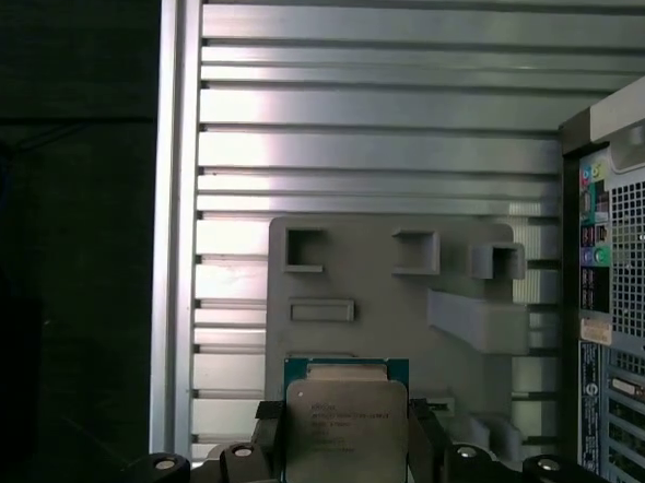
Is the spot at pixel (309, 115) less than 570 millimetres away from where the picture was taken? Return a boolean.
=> True
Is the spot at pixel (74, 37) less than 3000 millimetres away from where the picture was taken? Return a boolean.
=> True
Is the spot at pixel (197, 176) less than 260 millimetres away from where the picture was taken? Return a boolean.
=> False
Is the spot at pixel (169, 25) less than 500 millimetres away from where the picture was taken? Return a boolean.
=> True
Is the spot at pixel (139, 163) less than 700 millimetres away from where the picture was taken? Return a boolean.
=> False
